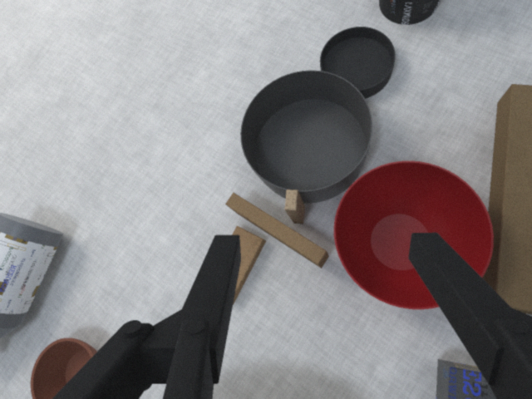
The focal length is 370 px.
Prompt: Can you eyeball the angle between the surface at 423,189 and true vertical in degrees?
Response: 35

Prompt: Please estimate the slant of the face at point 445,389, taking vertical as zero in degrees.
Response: 2

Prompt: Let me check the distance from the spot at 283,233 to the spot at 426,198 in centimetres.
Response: 13.7

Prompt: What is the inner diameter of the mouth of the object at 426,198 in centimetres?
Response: 11.8

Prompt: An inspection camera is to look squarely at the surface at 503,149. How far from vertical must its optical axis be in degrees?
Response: 89

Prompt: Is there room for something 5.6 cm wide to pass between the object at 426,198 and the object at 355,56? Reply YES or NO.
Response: YES.

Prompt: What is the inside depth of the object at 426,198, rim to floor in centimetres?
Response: 5.6

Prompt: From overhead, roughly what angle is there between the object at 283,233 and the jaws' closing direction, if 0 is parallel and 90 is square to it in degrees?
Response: 34

